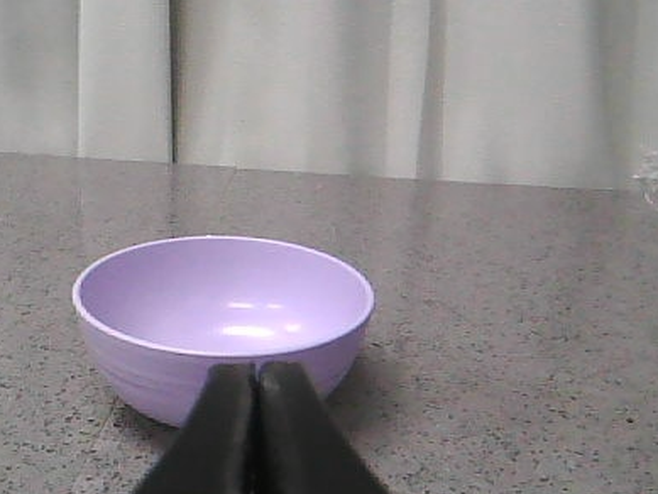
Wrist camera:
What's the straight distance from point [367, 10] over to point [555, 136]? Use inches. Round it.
8 in
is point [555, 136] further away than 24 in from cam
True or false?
True
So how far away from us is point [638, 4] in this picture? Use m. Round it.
0.77 m
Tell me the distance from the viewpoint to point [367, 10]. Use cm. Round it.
76 cm
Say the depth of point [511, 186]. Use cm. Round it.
79 cm
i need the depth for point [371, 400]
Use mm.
401 mm
